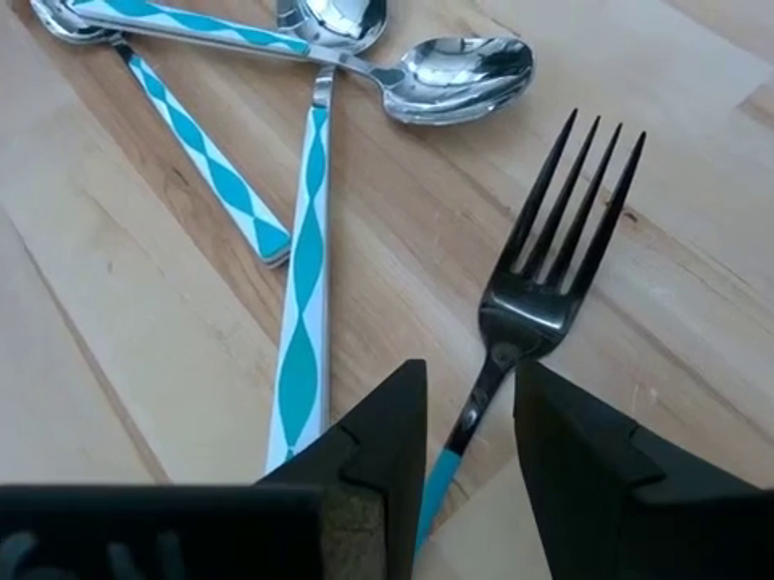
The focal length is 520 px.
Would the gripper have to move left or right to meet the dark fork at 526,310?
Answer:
right
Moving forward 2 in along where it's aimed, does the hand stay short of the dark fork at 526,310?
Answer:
No
